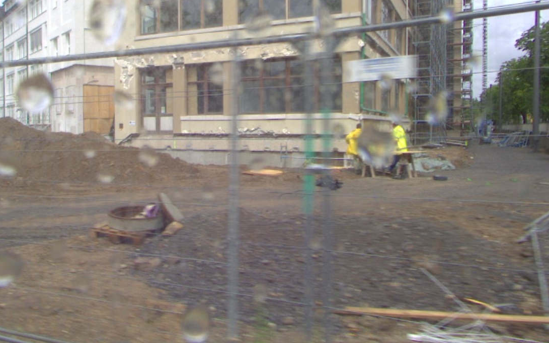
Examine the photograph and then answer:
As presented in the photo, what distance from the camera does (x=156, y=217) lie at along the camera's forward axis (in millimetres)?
6812

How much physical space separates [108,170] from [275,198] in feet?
18.2

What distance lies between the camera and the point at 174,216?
642cm

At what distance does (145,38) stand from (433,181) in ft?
55.6

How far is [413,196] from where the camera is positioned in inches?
495

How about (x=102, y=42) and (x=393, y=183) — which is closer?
(x=393, y=183)

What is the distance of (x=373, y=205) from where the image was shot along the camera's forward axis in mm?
10746

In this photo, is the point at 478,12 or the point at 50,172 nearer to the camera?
the point at 478,12

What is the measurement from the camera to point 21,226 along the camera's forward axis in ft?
25.1

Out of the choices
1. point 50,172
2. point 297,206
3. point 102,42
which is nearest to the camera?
point 297,206

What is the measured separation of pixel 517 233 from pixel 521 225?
1.60 feet

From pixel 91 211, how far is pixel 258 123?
15061mm

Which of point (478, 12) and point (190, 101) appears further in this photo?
point (190, 101)

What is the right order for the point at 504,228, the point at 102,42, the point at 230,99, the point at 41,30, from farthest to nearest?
the point at 41,30, the point at 102,42, the point at 230,99, the point at 504,228

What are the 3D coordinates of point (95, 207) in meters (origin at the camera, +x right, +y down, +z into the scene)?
(-3.59, 0.71, 9.62)

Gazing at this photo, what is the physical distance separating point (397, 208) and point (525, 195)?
14.8 ft

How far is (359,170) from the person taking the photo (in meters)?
17.5

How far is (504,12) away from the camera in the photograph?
87.2 inches

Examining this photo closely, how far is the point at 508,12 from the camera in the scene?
220 cm

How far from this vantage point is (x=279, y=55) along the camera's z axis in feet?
76.2

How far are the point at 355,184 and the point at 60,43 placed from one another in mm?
32856

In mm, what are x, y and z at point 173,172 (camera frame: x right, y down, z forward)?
(-3425, 18, 16567)

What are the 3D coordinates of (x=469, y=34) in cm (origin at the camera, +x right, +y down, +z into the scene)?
(2742, -1897, 7520)
